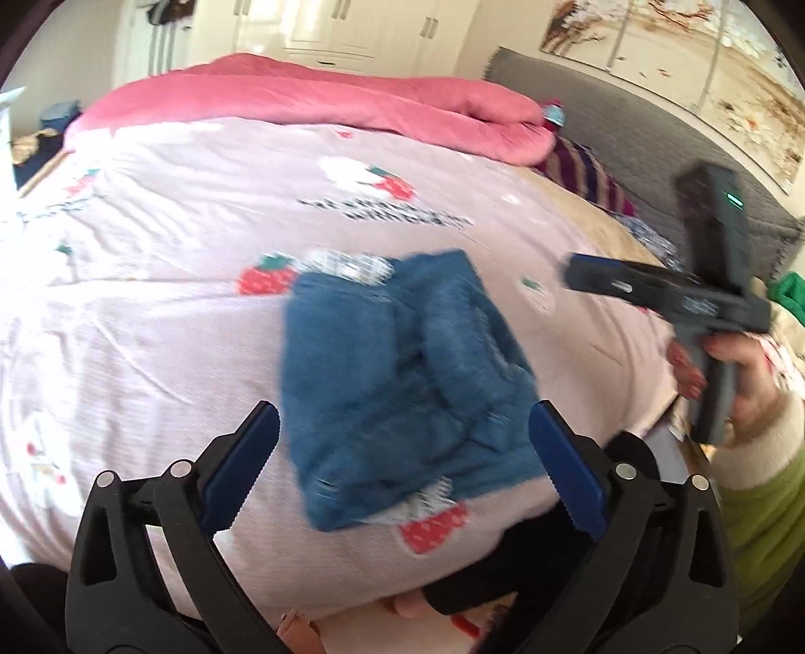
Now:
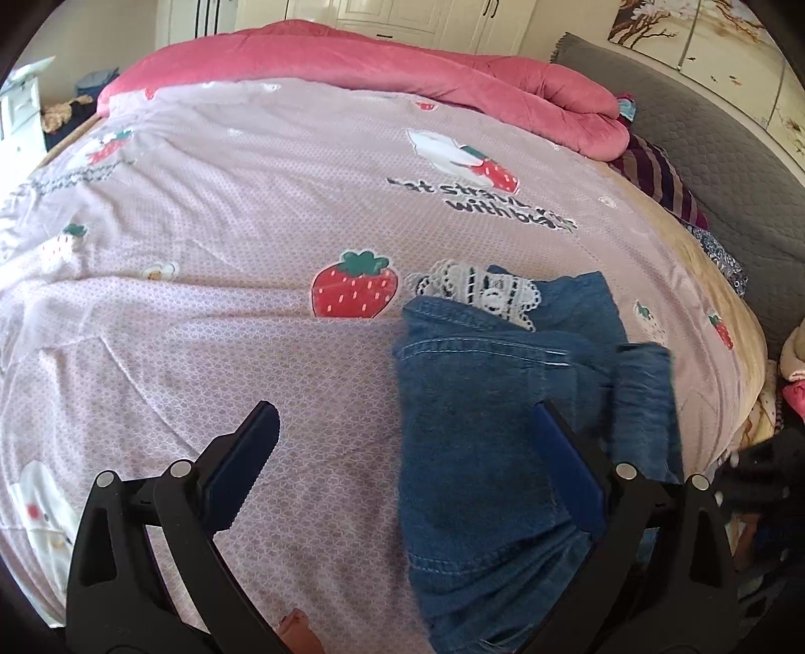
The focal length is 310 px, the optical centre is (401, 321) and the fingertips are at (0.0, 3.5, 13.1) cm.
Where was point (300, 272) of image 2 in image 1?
[231, 270]
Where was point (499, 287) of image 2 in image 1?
[354, 262]
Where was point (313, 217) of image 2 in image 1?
[241, 232]
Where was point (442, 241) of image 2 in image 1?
[336, 242]
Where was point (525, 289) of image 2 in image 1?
[380, 264]
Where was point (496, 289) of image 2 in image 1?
[351, 264]
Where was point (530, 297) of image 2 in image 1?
[385, 270]
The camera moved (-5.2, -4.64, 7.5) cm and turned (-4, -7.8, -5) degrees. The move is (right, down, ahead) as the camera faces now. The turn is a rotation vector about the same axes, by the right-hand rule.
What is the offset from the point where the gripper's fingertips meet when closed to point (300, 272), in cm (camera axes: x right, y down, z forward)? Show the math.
Match in image 1: (231, 270)
Lens distortion: too large to triangulate
Depth ≈ 20.2 cm
Right of the camera ≈ -6.9 cm
Down from the camera ≈ -3.3 cm
From the fingertips = (right, down, depth) - fingertips = (-6.9, -3.3, 20.2) - (0.0, 3.5, 13.1) = (-6.9, -6.8, 7.1) cm
Between the fingers? no
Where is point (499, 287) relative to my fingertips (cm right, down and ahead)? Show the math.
Match in image 1: (354, 262)
Lens distortion: small
With the camera's turn undone = (354, 262) rotated by (4, 7.8, 5) degrees = (402, 238)
Parallax in x = 402 - 499 = -97 px
Pixels from centre = 402 - 401 = 1 px
Depth = (focal length * move right - pixels from centre * move ahead) / parallax = (310 * (-5.2) - 1 * 7.5) / (-97) = (-1612 - 7.5) / (-97) = -1619.5 / (-97) = 16.7 cm
Right of the camera ≈ 5.5 cm
Down from the camera ≈ -1.9 cm
From the fingertips = (right, down, depth) - fingertips = (5.5, -1.9, 16.7) - (0.0, 3.5, 13.1) = (5.5, -5.4, 3.6) cm
Between the fingers? no
